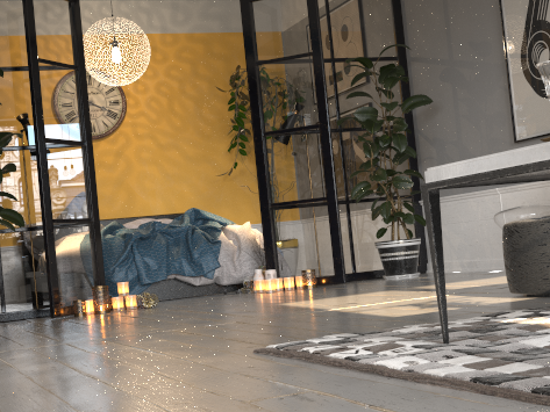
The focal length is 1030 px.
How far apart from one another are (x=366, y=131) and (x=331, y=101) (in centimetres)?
38

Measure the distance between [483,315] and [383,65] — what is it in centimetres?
483

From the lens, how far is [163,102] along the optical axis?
34.5ft

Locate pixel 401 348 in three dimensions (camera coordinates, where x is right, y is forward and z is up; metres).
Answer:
(0.34, 2.77, -0.39)

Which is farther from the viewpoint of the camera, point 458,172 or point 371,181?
point 371,181

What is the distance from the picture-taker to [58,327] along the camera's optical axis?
19.3ft

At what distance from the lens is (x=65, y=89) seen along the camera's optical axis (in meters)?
7.32

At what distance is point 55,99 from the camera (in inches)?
283

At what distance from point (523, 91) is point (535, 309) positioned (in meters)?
3.57

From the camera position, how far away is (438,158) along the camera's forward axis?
320 inches

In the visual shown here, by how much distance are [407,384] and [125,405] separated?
2.17 feet

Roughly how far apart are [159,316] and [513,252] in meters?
2.33

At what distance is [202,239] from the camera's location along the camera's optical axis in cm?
825

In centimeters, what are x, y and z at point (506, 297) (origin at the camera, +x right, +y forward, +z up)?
(105, 465, -42)

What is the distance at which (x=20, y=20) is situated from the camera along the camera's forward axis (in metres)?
7.43

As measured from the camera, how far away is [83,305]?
697cm

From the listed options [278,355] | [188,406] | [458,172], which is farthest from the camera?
[278,355]

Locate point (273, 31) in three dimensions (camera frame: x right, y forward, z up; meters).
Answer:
(-0.01, 7.93, 1.34)

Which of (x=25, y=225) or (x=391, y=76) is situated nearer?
(x=25, y=225)

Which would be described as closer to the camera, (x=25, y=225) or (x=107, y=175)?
(x=25, y=225)

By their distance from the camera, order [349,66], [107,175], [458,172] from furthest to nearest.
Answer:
1. [107,175]
2. [349,66]
3. [458,172]

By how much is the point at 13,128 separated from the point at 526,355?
220 inches

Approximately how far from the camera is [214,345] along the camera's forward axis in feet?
12.3
